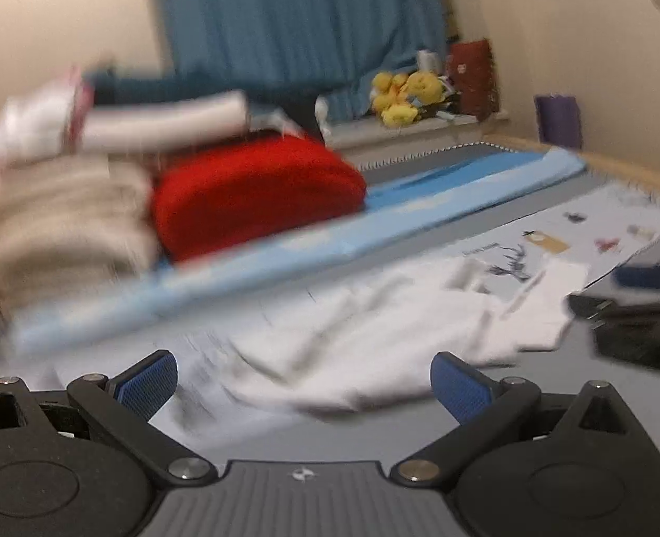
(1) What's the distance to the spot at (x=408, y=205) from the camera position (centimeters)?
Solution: 107.5 centimeters
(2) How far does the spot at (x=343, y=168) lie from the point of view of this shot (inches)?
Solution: 41.4 inches
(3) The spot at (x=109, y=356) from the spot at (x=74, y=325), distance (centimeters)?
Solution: 20.3 centimeters
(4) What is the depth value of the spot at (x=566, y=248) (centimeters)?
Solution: 74.5 centimeters
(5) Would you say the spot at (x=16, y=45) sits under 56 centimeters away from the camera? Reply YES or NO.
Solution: NO
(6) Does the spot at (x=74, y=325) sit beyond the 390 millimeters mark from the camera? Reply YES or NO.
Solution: YES
